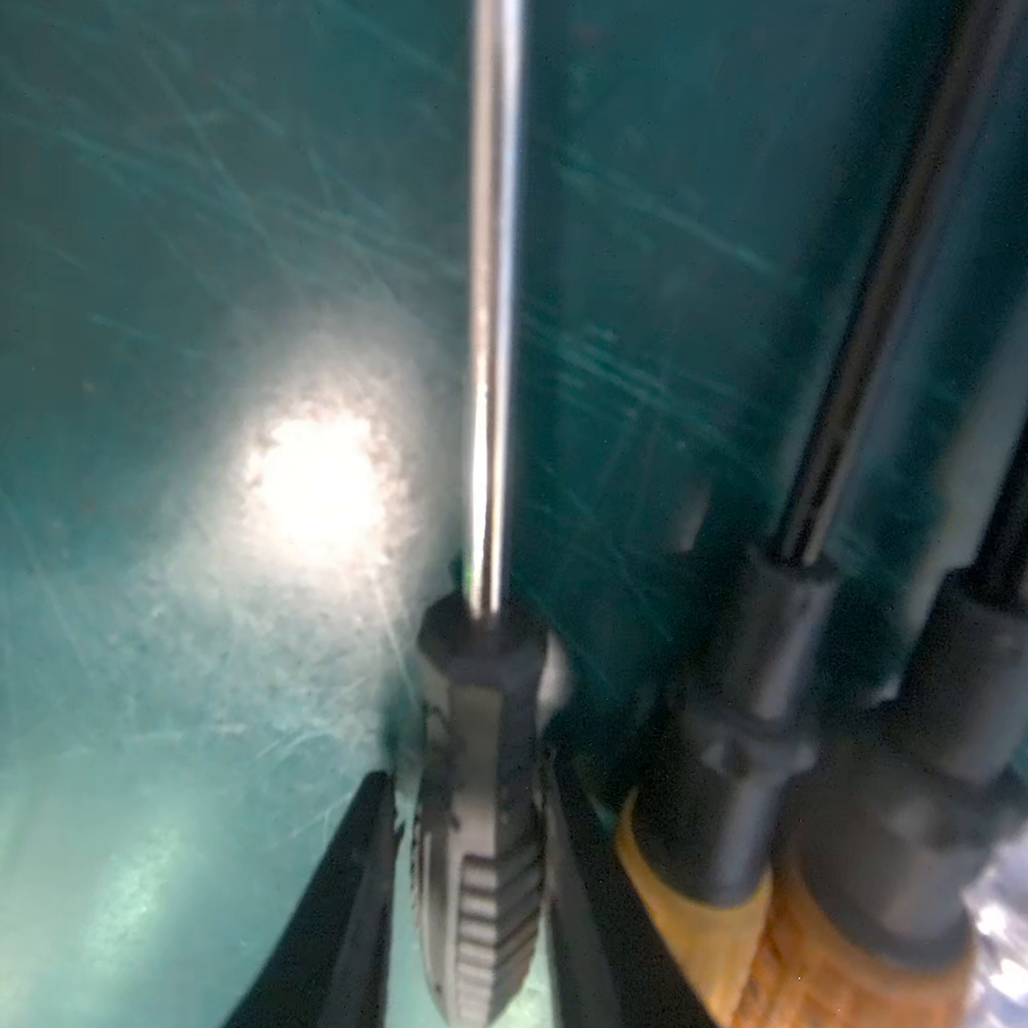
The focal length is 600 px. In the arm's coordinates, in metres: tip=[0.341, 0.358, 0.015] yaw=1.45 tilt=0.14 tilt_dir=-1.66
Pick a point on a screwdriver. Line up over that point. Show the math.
Screwdriver: at (787, 584)
Going straight down, the gripper lands at: (480, 836)
Offset right in the picture ≈ 0.030 m
Offset up in the picture ≈ 0.054 m
Picture right, in the arm's axes = (cos(yaw), sin(yaw)) = (cos(1.45), sin(1.45)) = (0.121, 0.993)
Picture up, in the arm's axes = (-sin(yaw), cos(yaw)) = (-0.993, 0.121)
Move = offset right × picture right + offset up × picture up = 0.030 × (0.121, 0.993) + 0.054 × (-0.993, 0.121) = (-0.050, 0.036) m
Target = tip + move = (0.341, 0.358) + (-0.050, 0.036) = (0.291, 0.394) m
Distance to move = √((-0.050)² + 0.036²) = 0.062 m
Already lined up (within 0.02 m)? 0.062 ≥ 0.02, so no
